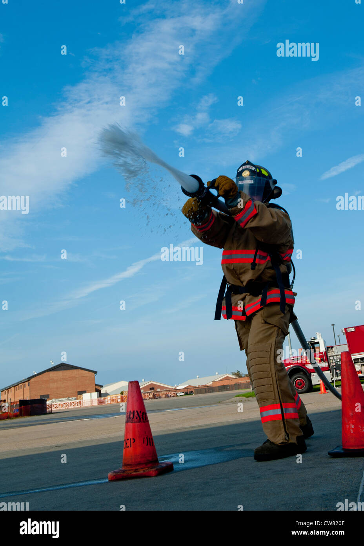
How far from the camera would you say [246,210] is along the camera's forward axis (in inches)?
151

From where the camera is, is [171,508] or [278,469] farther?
[278,469]

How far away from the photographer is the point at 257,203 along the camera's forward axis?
154 inches

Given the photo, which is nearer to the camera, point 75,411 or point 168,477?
point 168,477

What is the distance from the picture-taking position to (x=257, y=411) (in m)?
10.3

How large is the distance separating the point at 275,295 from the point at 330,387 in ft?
6.42

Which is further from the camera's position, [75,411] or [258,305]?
[75,411]

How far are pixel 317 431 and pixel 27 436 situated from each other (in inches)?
382

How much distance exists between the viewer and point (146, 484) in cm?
334

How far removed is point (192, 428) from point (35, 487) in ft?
16.5

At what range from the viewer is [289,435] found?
379 centimetres

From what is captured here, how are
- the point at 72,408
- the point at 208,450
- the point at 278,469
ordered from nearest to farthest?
1. the point at 278,469
2. the point at 208,450
3. the point at 72,408

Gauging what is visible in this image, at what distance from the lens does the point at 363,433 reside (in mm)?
3480

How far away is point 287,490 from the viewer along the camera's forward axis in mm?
2381

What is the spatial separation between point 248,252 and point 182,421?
26.2ft

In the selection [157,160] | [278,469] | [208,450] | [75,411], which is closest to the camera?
[278,469]

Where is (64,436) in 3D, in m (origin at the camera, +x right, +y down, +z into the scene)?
(-2.65, 3.70, 11.03)

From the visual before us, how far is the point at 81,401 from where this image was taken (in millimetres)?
65000

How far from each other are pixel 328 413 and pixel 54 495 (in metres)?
5.25

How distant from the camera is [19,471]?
5469 millimetres

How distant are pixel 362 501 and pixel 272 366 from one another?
78.0 inches

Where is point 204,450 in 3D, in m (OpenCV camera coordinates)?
(0.23, 1.87, 5.15)

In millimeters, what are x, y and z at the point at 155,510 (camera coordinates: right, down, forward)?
(-130, 1161, 2387)
